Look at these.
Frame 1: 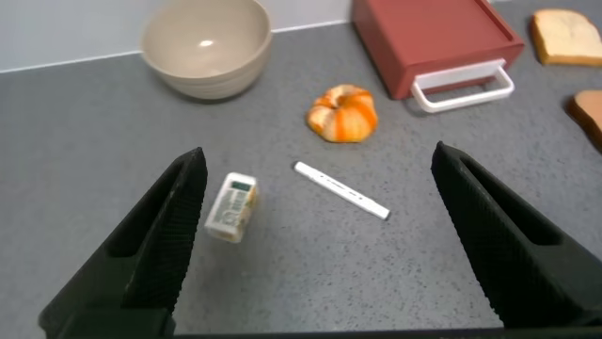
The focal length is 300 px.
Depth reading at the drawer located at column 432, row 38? 47.0 cm
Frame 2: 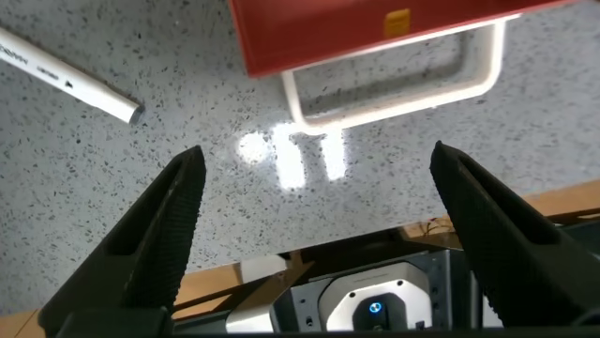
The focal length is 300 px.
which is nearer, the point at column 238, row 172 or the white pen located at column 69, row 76 the white pen located at column 69, row 76
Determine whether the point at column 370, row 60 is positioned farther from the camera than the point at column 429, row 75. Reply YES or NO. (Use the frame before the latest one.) YES
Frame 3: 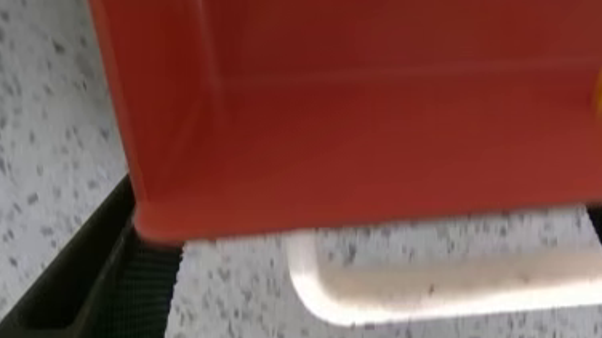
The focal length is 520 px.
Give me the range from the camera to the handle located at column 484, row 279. 12.8 cm
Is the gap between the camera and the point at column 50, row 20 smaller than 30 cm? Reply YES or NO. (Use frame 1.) NO
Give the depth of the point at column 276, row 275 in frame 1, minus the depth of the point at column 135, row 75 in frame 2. 16.7 cm
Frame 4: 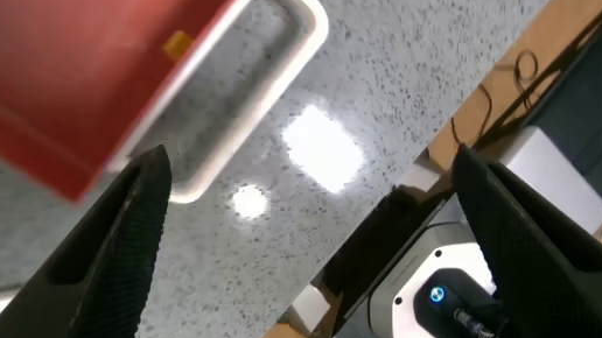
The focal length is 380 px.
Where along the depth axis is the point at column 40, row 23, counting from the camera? 21.0 cm
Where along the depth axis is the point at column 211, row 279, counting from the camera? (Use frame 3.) 16.3 cm
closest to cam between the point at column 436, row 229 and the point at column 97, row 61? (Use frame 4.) the point at column 97, row 61
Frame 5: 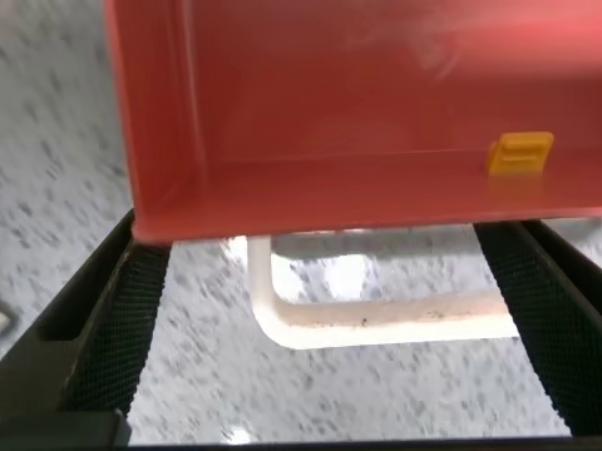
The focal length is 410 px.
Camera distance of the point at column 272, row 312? 16.0 cm
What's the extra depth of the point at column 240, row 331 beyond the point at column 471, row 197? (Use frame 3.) 9.6 cm
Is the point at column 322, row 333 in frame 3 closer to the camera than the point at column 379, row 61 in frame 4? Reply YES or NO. YES
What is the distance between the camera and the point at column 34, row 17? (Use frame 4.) 20.9 cm
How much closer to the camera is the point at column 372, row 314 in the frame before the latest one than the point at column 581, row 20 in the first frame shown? 18.9 cm
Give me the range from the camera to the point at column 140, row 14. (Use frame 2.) 19.7 cm
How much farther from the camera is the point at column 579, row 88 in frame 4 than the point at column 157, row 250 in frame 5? 27.0 cm
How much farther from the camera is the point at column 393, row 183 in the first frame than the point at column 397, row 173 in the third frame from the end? 34.8 cm
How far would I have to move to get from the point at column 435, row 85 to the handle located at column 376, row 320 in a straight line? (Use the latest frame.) 9.1 cm
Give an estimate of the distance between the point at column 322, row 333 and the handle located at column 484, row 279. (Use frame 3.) 6.6 cm
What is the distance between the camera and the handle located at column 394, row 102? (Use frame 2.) 21.2 cm
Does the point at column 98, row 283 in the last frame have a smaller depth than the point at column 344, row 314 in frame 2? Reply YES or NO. YES
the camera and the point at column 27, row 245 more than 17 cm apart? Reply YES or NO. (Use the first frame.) YES
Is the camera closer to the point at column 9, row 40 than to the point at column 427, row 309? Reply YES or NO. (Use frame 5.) YES
